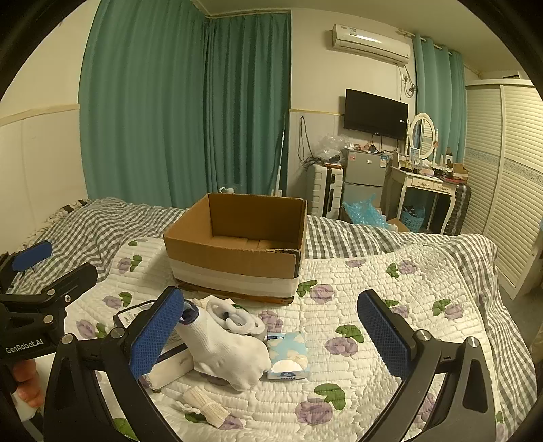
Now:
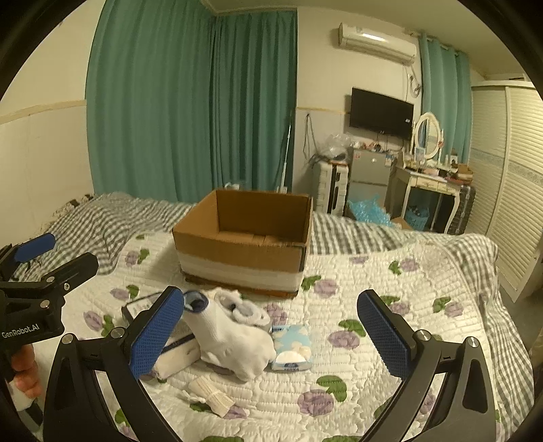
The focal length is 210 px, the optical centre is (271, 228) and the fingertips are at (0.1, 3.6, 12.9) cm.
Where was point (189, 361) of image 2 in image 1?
[183, 371]
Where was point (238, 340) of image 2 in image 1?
[231, 351]
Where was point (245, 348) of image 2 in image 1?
[239, 358]
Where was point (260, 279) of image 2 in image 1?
[254, 286]
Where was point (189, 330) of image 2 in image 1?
[181, 341]
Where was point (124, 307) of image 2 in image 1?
[116, 316]
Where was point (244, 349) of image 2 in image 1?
[237, 360]
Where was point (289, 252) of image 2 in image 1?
[283, 257]
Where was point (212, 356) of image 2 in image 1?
[205, 367]
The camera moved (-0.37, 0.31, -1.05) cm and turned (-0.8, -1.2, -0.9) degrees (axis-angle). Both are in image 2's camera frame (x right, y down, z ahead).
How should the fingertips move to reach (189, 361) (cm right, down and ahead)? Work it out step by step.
Same point in image 1: (183, 371)
Lens distortion: too large to triangulate
Depth by eye ≈ 21.3 cm
Right of the camera ≈ -10.4 cm
Down from the camera ≈ 16.8 cm
Offset = (right, down, depth) - fingertips = (-10.4, 16.8, 21.3) - (0.1, 3.6, 12.9) = (-10.5, 13.2, 8.4) cm
If I closed now, would that point be between the fingertips? no
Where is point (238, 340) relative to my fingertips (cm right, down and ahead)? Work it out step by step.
Same point in image 1: (231, 351)
Lens distortion: too large to triangulate
Depth by eye ≈ 20.1 cm
Right of the camera ≈ -3.5 cm
Down from the camera ≈ 12.1 cm
Offset = (right, down, depth) - fingertips = (-3.5, 12.1, 20.1) - (0.1, 3.6, 12.9) = (-3.6, 8.5, 7.2) cm
If I closed now, would that point be between the fingertips? no
